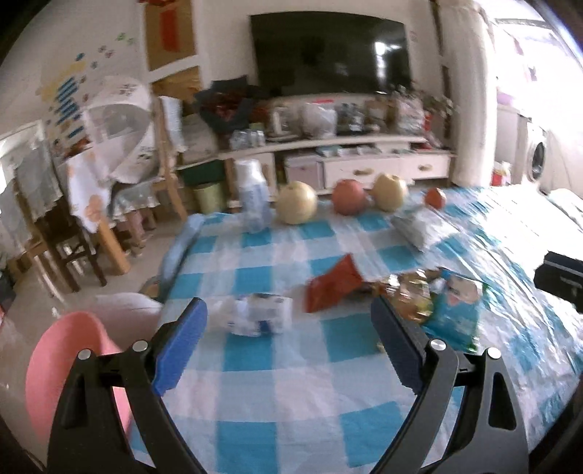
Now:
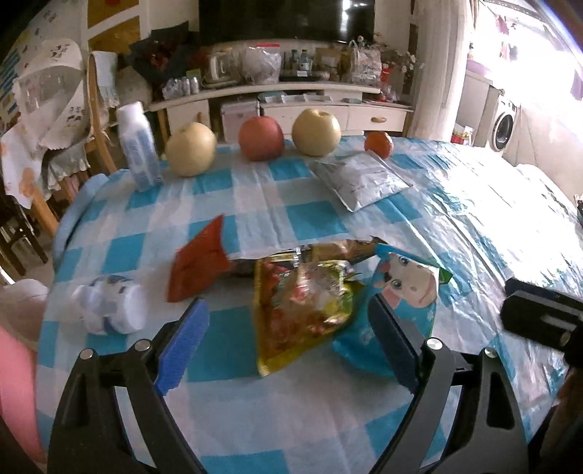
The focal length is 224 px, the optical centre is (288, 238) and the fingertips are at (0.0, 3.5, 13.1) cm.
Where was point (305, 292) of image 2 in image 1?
[407, 297]
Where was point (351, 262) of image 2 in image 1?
[427, 281]
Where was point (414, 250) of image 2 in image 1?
[465, 274]
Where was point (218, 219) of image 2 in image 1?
[348, 255]
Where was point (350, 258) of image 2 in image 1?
[427, 279]
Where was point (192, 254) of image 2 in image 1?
[332, 277]
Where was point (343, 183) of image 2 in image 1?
[414, 232]
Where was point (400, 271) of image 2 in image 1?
[457, 285]
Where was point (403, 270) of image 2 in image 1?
[459, 284]
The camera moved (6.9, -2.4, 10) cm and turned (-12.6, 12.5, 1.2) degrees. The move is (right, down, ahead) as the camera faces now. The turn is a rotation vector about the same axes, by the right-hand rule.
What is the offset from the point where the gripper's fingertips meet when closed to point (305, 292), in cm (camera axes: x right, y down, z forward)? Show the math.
In image 1: (407, 297)
Lens distortion: too large to triangulate
Estimated depth: about 14.2 cm
Right of the camera = (x - centre x) * depth / focal length = (305 - 288) * 14.2 / 224 = 1.1 cm
Down from the camera = (y - centre y) * depth / focal length = (292 - 238) * 14.2 / 224 = 3.4 cm
Offset = (right, down, depth) - fingertips = (1.1, 3.4, 14.2) - (0.0, 3.5, 13.1) = (1.1, -0.1, 1.1) cm
Between the fingers? maybe
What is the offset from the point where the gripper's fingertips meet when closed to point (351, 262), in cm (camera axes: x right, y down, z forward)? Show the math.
In image 1: (427, 281)
Lens distortion: too large to triangulate
Estimated depth: about 18.8 cm
Right of the camera: about 5.5 cm
Down from the camera: about 2.1 cm
Offset = (right, down, depth) - fingertips = (5.5, 2.1, 18.8) - (0.0, 3.5, 13.1) = (5.5, -1.4, 5.7) cm
Between the fingers? no
